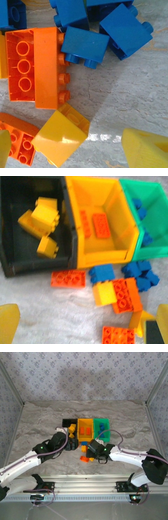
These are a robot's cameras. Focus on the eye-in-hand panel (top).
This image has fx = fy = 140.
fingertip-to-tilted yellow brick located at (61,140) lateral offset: Left by 0.4cm.
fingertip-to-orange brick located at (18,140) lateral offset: Left by 4.6cm.
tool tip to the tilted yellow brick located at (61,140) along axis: 0.9cm.
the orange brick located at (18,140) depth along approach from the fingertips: 2.6cm.
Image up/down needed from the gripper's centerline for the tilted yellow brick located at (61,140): Down.
